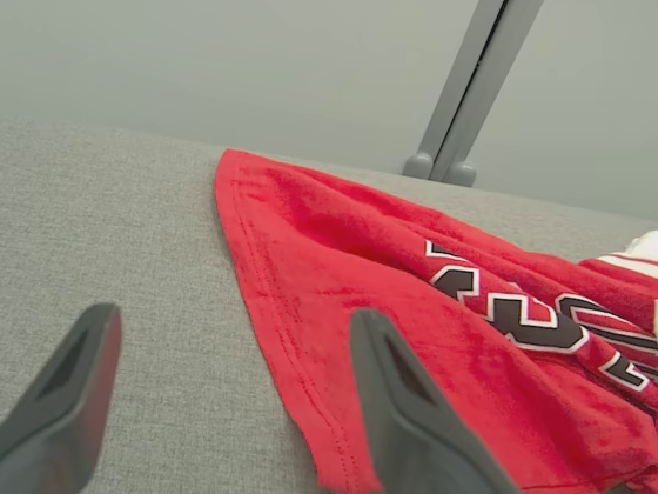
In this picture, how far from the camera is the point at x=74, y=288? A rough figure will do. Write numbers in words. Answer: twenty-nine centimetres
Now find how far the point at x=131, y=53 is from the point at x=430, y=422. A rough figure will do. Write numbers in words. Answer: seventy-seven centimetres
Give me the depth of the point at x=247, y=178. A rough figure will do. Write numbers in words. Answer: forty centimetres
